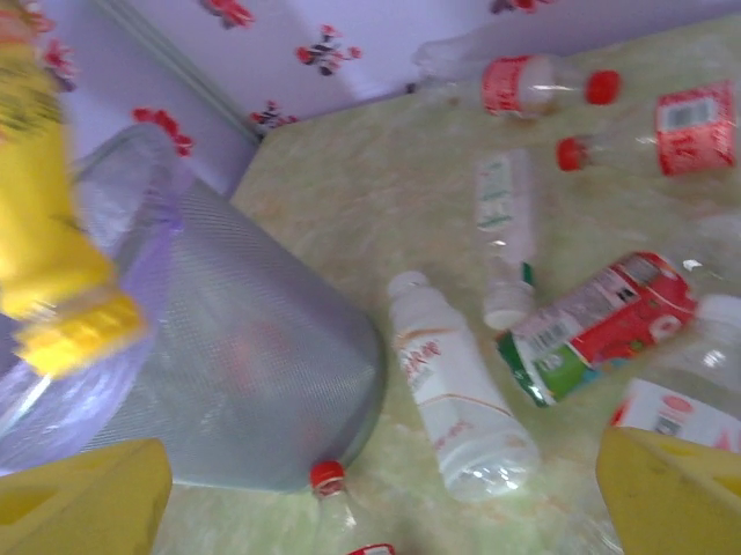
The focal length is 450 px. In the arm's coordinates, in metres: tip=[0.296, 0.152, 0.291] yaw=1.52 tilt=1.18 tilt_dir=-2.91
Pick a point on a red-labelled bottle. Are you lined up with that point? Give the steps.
Red-labelled bottle: at (349, 531)
Where the gripper would land if it went straight down: below the image
Offset right in the image ≈ -0.214 m
Offset up in the image ≈ 0.037 m
Image right, in the arm's axes = (cos(yaw), sin(yaw)) = (cos(1.52), sin(1.52)) = (0.051, 0.999)
Image up, in the arm's axes = (-sin(yaw), cos(yaw)) = (-0.999, 0.051)
Move = offset right × image right + offset up × image up = -0.214 × (0.051, 0.999) + 0.037 × (-0.999, 0.051) = (-0.048, -0.212) m
New position = tip + move = (0.296, 0.152) + (-0.048, -0.212) = (0.248, -0.060) m
Distance to move = √((-0.048)² + (-0.212)²) = 0.217 m
Lined up (within 0.02 m)? 0.217 ≥ 0.02, so no
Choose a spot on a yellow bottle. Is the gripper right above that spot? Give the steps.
Yellow bottle: at (65, 297)
Where the gripper would land if it went straight down: below the image
Offset right in the image ≈ -0.119 m
Offset up in the image ≈ 0.070 m
Image right, in the arm's axes = (cos(yaw), sin(yaw)) = (cos(1.52), sin(1.52)) = (0.051, 0.999)
Image up, in the arm's axes = (-sin(yaw), cos(yaw)) = (-0.999, 0.051)
Move = offset right × image right + offset up × image up = -0.119 × (0.051, 0.999) + 0.070 × (-0.999, 0.051) = (-0.076, -0.115) m
New position = tip + move = (0.296, 0.152) + (-0.076, -0.115) = (0.220, 0.037) m
Distance to move = √((-0.076)² + (-0.115)²) = 0.138 m
Lined up (within 0.02 m)? 0.138 ≥ 0.02, so no
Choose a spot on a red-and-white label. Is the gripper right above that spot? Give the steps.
Red-and-white label: at (696, 118)
Where the gripper would land if it went straight down: below the image
Offset right in the image ≈ 0.140 m
Offset up in the image ≈ 0.257 m
Image right, in the arm's axes = (cos(yaw), sin(yaw)) = (cos(1.52), sin(1.52)) = (0.051, 0.999)
Image up, in the arm's axes = (-sin(yaw), cos(yaw)) = (-0.999, 0.051)
Move = offset right × image right + offset up × image up = 0.140 × (0.051, 0.999) + 0.257 × (-0.999, 0.051) = (-0.250, 0.153) m
New position = tip + move = (0.296, 0.152) + (-0.250, 0.153) = (0.046, 0.305) m
Distance to move = √((-0.250)² + 0.153²) = 0.293 m
Lined up (within 0.02 m)? 0.293 ≥ 0.02, so no
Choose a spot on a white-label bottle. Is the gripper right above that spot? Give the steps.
White-label bottle: at (484, 450)
Where the gripper would land if it went straight down: below the image
Offset right in the image ≈ -0.059 m
Offset up in the image ≈ 0.062 m
Image right, in the arm's axes = (cos(yaw), sin(yaw)) = (cos(1.52), sin(1.52)) = (0.051, 0.999)
Image up, in the arm's axes = (-sin(yaw), cos(yaw)) = (-0.999, 0.051)
Move = offset right × image right + offset up × image up = -0.059 × (0.051, 0.999) + 0.062 × (-0.999, 0.051) = (-0.065, -0.056) m
New position = tip + move = (0.296, 0.152) + (-0.065, -0.056) = (0.231, 0.096) m
Distance to move = √((-0.065)² + (-0.056)²) = 0.086 m
Lined up (within 0.02 m)? 0.086 ≥ 0.02, so no
